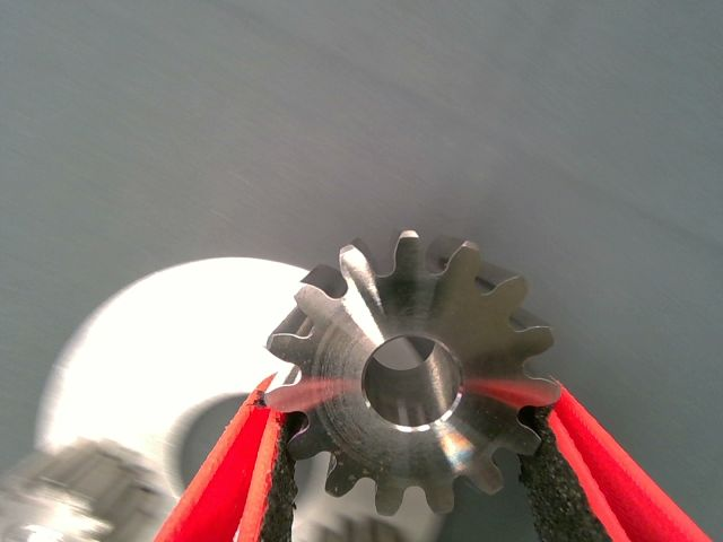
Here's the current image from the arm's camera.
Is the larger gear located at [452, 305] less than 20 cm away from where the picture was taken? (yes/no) yes
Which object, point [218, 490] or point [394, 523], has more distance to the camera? point [394, 523]
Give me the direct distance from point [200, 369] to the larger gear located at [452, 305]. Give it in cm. 10.6
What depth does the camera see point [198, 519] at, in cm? 5.9
